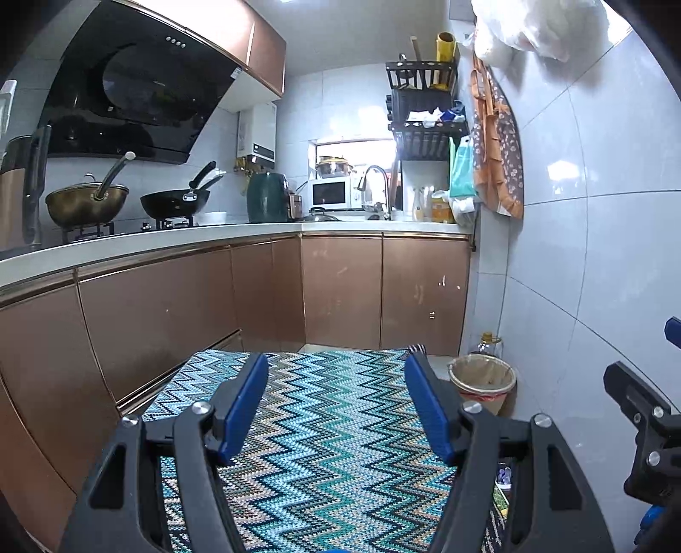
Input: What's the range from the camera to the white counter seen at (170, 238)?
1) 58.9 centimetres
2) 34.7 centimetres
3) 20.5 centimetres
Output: 1
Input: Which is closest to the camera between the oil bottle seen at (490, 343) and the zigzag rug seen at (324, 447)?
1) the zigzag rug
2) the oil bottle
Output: 1
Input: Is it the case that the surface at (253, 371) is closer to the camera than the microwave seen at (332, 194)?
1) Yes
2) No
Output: 1
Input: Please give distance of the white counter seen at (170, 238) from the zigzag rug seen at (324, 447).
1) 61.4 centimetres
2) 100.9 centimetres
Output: 1
